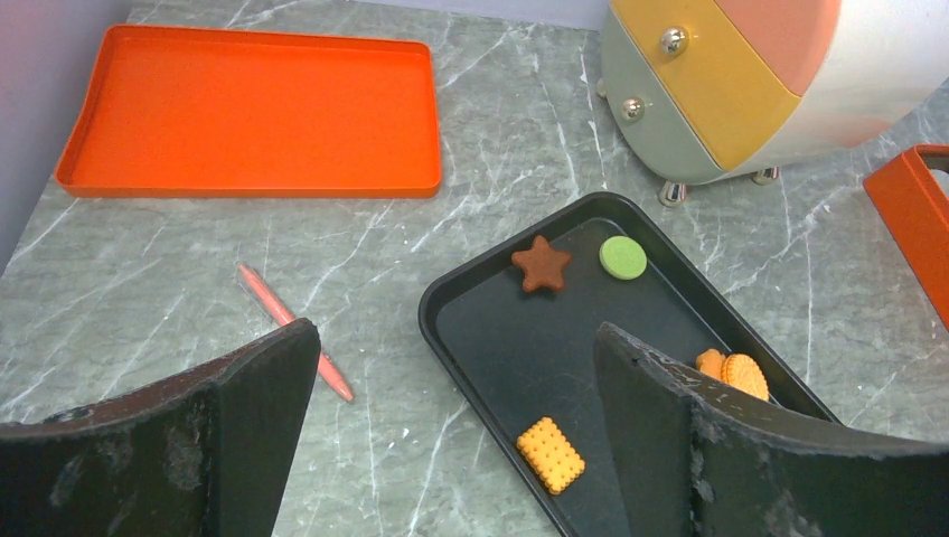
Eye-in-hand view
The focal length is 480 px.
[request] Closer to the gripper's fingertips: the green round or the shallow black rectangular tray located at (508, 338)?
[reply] the shallow black rectangular tray
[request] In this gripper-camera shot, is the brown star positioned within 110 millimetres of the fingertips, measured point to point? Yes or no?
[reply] no
